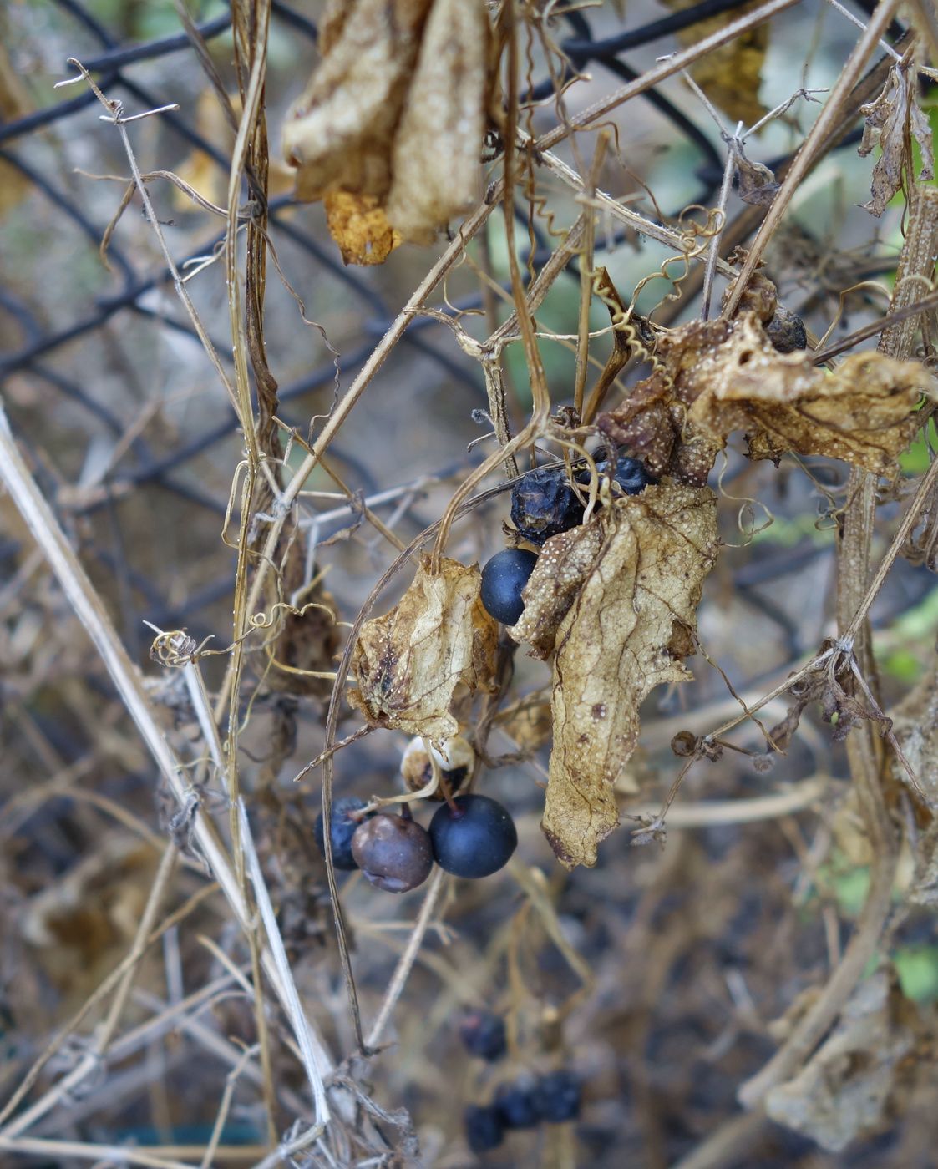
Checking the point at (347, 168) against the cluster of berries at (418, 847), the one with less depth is the point at (347, 168).
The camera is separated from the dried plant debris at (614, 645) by 13 cm.
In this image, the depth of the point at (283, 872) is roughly 17 cm.
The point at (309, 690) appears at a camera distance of 17 cm.
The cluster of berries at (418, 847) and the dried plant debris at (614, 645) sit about 3 cm from each other.
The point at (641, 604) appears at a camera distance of 13 cm.
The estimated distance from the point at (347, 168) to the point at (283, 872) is 9 cm.
